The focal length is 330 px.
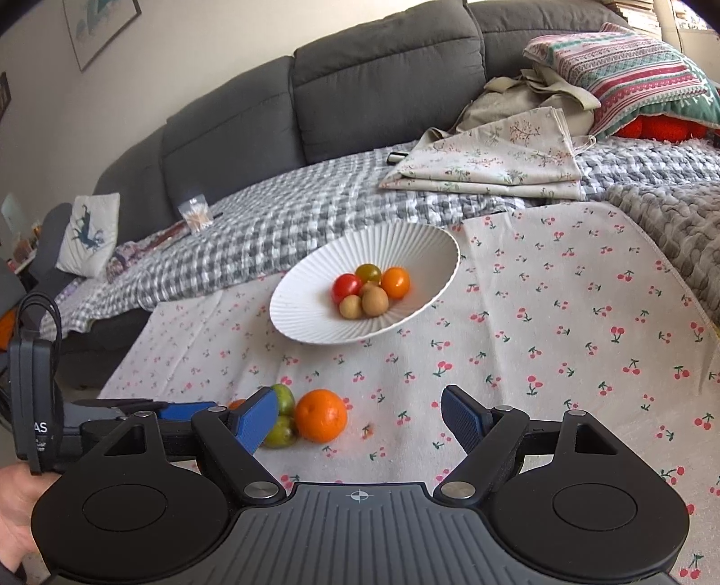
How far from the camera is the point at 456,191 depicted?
445 millimetres

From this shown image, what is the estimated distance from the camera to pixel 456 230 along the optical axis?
1.346 feet

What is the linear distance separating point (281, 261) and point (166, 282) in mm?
283

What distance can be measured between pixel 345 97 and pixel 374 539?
3.285 feet

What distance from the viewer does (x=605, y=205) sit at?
0.322 metres

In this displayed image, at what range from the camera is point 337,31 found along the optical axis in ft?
2.881

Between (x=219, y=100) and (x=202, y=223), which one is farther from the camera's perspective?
(x=219, y=100)

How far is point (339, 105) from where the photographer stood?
2.717 ft

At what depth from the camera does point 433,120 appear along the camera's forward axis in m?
0.760

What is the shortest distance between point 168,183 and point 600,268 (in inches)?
52.92

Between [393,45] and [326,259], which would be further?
[393,45]

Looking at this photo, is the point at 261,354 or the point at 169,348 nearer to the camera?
the point at 261,354

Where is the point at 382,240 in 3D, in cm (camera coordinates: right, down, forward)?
(2.7, -9.0, 42.8)

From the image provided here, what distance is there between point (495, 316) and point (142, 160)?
4.725ft

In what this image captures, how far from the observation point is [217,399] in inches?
13.34

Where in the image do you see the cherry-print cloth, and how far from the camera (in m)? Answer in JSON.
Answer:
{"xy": [563, 315], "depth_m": 0.260}

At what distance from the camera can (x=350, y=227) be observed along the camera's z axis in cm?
48.1

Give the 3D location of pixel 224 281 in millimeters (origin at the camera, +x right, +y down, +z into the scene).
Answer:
(-236, -51, 545)
